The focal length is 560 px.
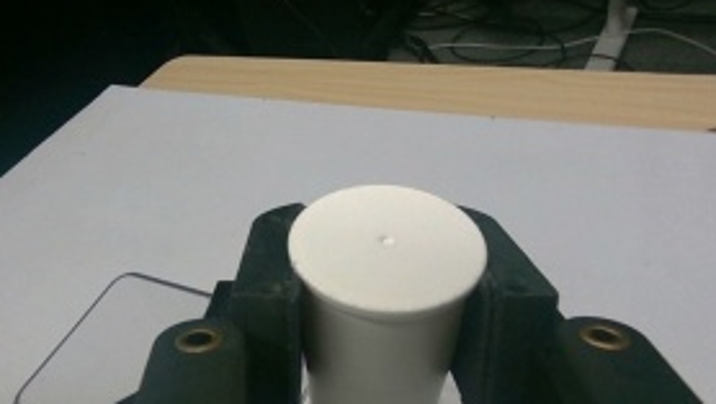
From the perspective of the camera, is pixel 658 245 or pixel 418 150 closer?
pixel 658 245

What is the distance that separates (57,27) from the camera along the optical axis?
28.32 inches

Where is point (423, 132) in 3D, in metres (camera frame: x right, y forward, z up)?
(0.047, 0.411, 0.050)

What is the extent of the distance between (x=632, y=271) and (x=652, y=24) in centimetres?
149.0

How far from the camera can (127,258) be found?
1.238 feet

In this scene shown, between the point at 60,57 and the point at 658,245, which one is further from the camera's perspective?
the point at 60,57

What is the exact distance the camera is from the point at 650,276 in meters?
0.28

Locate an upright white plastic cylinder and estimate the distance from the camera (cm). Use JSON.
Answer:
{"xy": [385, 335], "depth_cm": 7.6}

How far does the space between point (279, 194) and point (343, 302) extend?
1.068ft

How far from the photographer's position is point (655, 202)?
318 mm

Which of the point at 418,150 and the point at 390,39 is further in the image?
the point at 390,39

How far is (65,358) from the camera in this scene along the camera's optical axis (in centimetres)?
18.9

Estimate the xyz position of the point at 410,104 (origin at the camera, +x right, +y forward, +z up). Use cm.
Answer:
(4.3, 47.5, 8.1)

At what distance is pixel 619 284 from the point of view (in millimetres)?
283

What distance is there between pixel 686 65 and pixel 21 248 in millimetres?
1453

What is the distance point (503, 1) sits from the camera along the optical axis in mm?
1662

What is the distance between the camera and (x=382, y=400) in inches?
3.34
